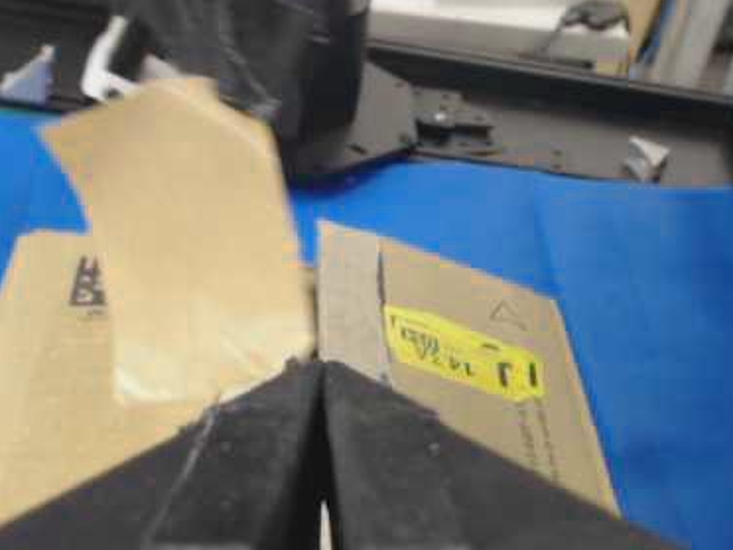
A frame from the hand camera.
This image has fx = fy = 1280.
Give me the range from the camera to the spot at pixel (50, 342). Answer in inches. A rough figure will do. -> 16 inches.
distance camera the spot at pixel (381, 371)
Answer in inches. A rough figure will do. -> 16 inches.
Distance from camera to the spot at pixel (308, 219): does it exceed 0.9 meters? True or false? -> False.
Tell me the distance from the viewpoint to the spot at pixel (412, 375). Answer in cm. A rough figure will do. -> 42 centimeters.
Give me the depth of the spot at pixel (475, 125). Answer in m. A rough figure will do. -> 0.88 meters.
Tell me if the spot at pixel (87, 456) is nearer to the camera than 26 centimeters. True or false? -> False.
